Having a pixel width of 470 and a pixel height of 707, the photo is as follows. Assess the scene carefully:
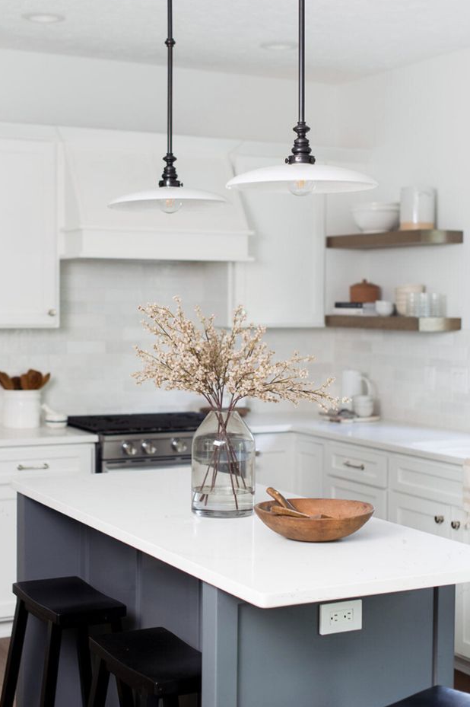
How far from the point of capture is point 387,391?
241 inches

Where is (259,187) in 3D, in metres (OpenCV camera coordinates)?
(0.07, -0.49, 3.07)

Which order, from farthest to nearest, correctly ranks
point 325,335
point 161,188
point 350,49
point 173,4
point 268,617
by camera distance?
point 325,335, point 350,49, point 173,4, point 161,188, point 268,617

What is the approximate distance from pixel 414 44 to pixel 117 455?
8.53ft

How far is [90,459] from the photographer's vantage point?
5.25 meters

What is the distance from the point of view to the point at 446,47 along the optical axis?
5428 mm

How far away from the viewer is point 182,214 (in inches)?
220

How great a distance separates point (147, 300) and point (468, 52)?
7.33 feet

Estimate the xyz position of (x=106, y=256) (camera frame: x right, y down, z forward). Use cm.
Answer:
(-66, -50, 536)

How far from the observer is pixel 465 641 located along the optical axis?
462cm

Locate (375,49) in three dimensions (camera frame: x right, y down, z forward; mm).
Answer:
(738, -1600, 5460)

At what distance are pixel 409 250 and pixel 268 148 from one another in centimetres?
100

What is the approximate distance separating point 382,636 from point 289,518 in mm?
406

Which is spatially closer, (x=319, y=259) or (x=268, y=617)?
(x=268, y=617)

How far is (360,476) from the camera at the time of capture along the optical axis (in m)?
5.27

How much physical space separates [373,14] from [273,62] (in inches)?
45.5

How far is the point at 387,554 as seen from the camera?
9.11 ft

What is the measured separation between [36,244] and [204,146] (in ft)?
3.68

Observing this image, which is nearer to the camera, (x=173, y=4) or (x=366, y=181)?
(x=366, y=181)

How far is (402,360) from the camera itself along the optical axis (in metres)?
5.98

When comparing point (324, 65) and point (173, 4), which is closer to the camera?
point (173, 4)

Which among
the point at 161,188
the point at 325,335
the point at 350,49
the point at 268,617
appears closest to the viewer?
the point at 268,617

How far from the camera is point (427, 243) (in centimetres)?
544
